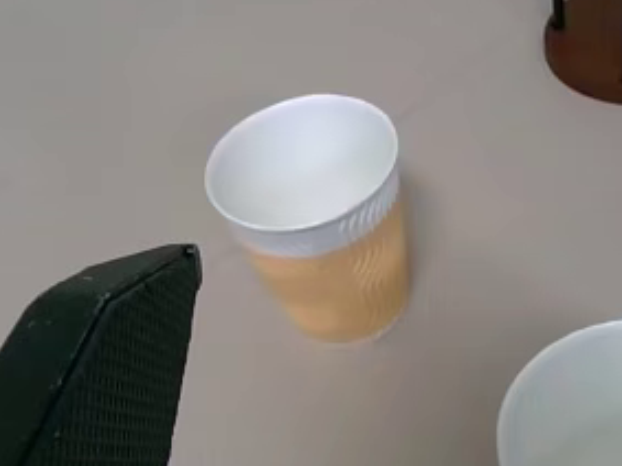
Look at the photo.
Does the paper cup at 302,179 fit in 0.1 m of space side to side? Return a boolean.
True
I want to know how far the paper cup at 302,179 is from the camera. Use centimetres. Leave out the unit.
35.0
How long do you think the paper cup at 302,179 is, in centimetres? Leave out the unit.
9.7
